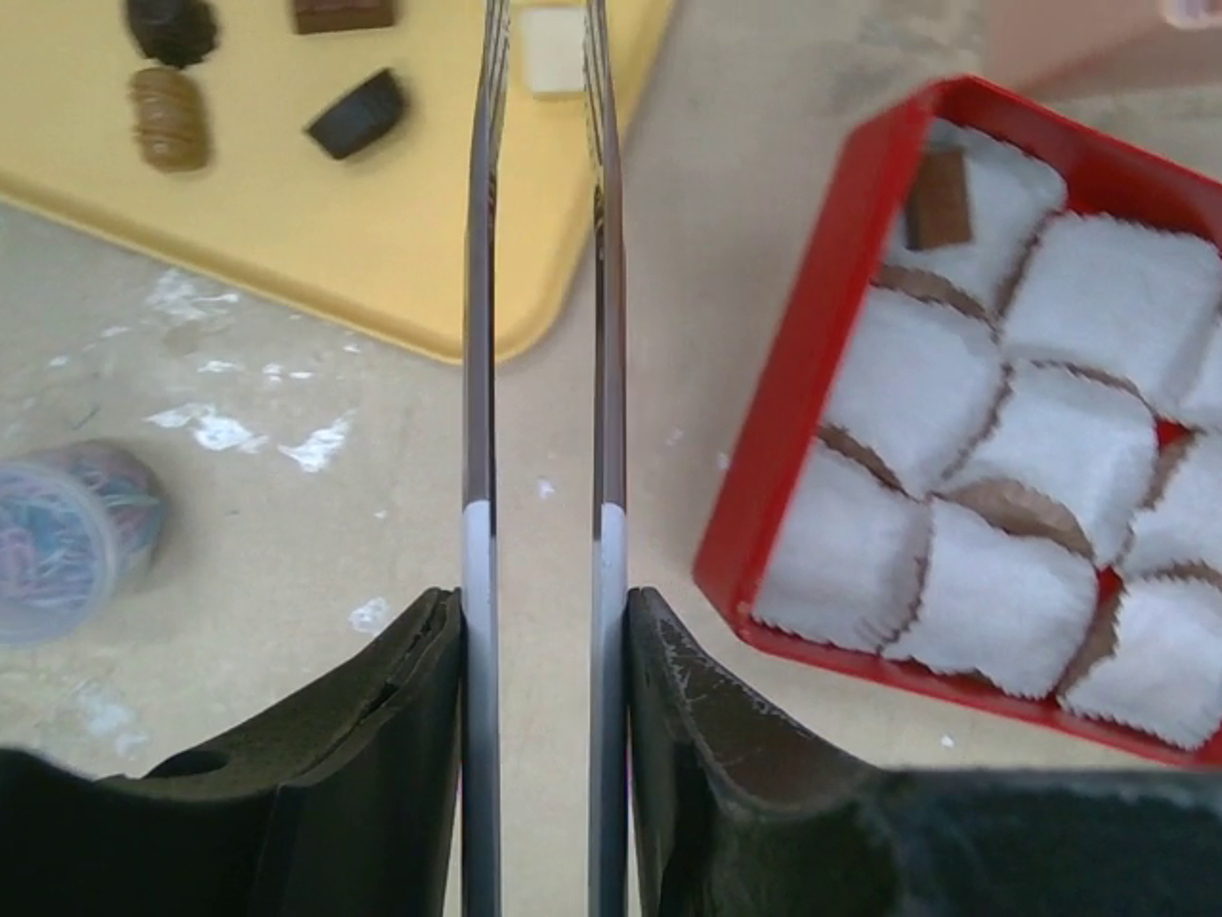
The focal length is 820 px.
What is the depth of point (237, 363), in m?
0.30
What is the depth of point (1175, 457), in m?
0.33
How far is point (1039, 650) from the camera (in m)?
0.34
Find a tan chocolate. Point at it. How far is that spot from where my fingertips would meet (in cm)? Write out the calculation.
Where the fingertips would meet: pixel (547, 605), depth ≈ 14.8 cm
Tan chocolate: pixel (170, 113), depth ≈ 27.2 cm
Forward = object depth - fingertip depth = 27.2 - 14.8 = 12.4 cm
Right of the fingertips ≈ -13.3 cm
Down from the fingertips ≈ -14.3 cm
Distance = √(forward² + right² + down²) = √(12.4² + (-13.3)² + (-14.3)²) = 23.1 cm
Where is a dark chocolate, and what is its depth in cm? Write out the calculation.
Location: (356, 123)
Edge pixels: (322, 145), (400, 90)
Size in the image = √((400 - 322)² + (145 - 90)²) = 95 px
Physical size ≈ 3.2 cm
Depth = focal length · physical size / size in the image = 820 · 3.2 / 95 = 27.6 cm
